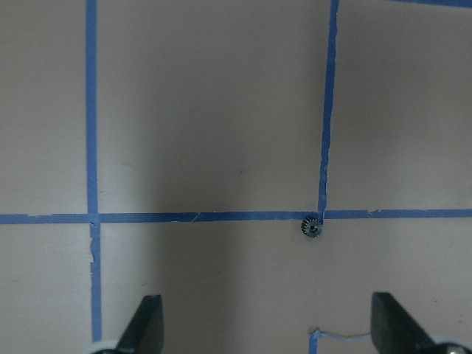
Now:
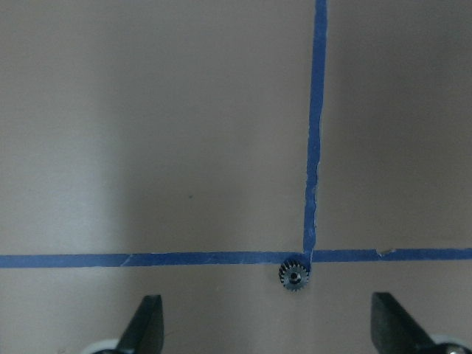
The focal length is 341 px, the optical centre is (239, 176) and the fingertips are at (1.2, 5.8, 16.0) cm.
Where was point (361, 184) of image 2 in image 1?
[358, 164]
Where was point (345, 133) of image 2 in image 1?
[347, 128]
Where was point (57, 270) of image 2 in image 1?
[146, 224]
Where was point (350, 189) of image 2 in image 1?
[350, 167]
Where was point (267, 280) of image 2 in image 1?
[293, 231]
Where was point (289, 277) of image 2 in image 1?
[309, 228]
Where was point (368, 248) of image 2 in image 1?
[362, 209]
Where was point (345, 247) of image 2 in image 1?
[346, 208]
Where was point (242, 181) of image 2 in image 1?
[276, 160]
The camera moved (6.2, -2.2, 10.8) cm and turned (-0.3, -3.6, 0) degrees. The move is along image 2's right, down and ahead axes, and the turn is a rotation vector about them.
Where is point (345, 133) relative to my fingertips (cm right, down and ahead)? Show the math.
Same point in image 1: (347, 128)
Lens distortion: small
Corrected for the turn = (347, 128) rotated by (0.3, 3.6, 0) degrees = (371, 125)
Disparity in x = 371 - 345 = 26 px
Pixels from centre = 371 - 239 = 132 px
Depth = (focal length * move right - pixels from centre * move ahead) / disparity = (341 * 6.2 - 132 * 10.8) / 26 = (2114.2 - 1425.6) / 26 = 688.6 / 26 = 26.5 cm
Right of the camera = (x - centre x) * depth / focal length = (345 - 239) * 26.5 / 341 = 8.2 cm
Down from the camera = (y - centre y) * depth / focal length = (133 - 176) * 26.5 / 341 = -3.3 cm
Offset = (right, down, depth) - fingertips = (8.2, -3.3, 26.5) - (1.2, 5.8, 16.0) = (7.0, -9.1, 10.5) cm
Would the fingertips close on that exact spot? no
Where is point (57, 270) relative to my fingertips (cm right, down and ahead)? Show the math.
Same point in image 1: (146, 224)
Lens distortion: small
Corrected for the turn = (146, 224) rotated by (0.3, 3.6, 0) degrees = (169, 221)
Disparity in x = 169 - 57 = 112 px
Pixels from centre = 169 - 239 = -70 px
Depth = (focal length * move right - pixels from centre * move ahead) / disparity = (341 * 6.2 - (-70) * 10.8) / 112 = (2114.2 - (-756)) / 112 = 2870.2 / 112 = 25.6 cm
Right of the camera = (x - centre x) * depth / focal length = (57 - 239) * 25.6 / 341 = -13.7 cm
Down from the camera = (y - centre y) * depth / focal length = (270 - 176) * 25.6 / 341 = 7.1 cm
Offset = (right, down, depth) - fingertips = (-13.7, 7.1, 25.6) - (1.2, 5.8, 16.0) = (-14.9, 1.3, 9.6) cm
Would the fingertips close on that exact spot? no
